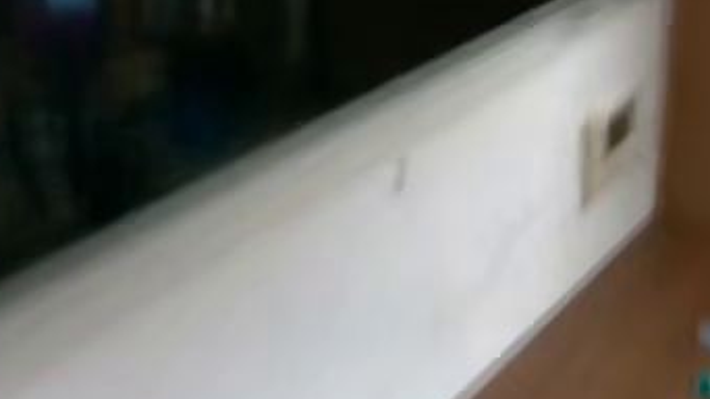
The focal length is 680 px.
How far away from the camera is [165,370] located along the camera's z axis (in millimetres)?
511

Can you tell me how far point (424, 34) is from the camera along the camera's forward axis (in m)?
0.64

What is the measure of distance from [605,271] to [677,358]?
0.695ft

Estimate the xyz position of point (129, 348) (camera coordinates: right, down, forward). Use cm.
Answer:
(-16.1, 10.7, 48.6)

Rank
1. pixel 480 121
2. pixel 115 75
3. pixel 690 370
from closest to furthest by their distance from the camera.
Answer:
pixel 115 75 < pixel 480 121 < pixel 690 370

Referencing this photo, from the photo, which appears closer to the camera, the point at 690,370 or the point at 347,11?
the point at 347,11

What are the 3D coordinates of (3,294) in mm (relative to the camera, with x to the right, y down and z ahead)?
(-214, 59, 422)

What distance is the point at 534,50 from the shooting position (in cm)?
75.0

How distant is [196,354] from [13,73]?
23.5cm

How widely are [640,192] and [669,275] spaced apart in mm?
152

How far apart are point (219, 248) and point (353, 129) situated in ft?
0.52

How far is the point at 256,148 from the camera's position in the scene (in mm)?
543

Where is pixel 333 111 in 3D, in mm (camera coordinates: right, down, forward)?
(-17, -73, 586)

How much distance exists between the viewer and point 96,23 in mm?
439

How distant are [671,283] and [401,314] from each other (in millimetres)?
480

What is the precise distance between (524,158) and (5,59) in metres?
0.55

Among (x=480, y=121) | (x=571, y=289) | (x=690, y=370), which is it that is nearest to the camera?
(x=480, y=121)

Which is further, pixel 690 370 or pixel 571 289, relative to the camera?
pixel 571 289

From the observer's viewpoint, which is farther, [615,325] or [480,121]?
[615,325]

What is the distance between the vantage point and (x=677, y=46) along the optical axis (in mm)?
983

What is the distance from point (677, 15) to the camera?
37.91 inches

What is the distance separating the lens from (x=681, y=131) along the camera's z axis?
40.54 inches

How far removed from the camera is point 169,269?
497 millimetres
